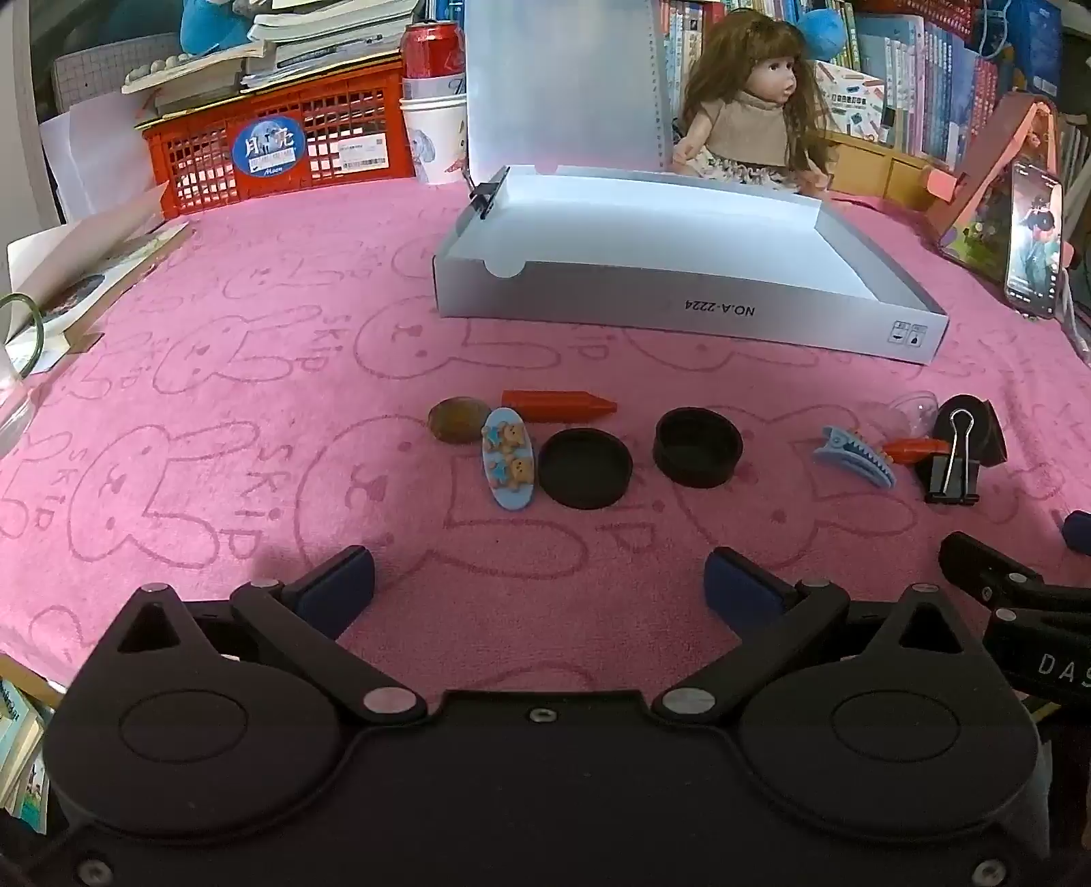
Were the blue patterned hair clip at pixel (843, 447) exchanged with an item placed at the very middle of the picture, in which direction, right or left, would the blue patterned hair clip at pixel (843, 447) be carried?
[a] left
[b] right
a
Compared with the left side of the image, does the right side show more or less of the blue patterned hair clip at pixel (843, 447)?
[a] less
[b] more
b
